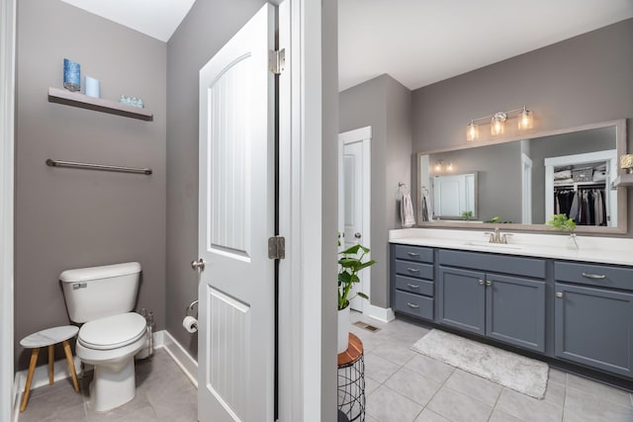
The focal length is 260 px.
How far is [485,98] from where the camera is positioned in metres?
2.74

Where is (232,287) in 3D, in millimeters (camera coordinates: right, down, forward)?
(-381, 347, 1186)

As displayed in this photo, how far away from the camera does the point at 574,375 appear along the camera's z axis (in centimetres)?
191

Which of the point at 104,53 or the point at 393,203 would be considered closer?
the point at 104,53

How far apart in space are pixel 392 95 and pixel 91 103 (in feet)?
9.07

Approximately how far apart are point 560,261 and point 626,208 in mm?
763

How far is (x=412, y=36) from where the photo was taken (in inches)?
88.0

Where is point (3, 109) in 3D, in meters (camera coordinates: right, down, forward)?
(-0.70, -0.23, 0.58)

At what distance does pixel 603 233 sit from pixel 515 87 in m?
1.51

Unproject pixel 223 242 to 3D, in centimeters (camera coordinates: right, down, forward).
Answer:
(-46, 16, 129)

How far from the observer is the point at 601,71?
214 cm

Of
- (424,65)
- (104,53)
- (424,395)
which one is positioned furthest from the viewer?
(424,65)

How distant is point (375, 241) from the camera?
298 centimetres

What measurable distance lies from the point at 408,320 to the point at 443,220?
3.97 ft

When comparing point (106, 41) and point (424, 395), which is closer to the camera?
point (424, 395)

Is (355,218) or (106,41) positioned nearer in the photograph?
(106,41)

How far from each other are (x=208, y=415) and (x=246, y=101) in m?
1.59

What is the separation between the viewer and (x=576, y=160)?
228 cm

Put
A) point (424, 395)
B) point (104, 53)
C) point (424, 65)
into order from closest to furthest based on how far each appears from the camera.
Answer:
point (424, 395) < point (104, 53) < point (424, 65)

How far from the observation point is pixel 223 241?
4.23ft

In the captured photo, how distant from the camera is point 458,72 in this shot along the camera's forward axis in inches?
112

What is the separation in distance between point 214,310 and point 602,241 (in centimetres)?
298

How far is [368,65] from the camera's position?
2717mm
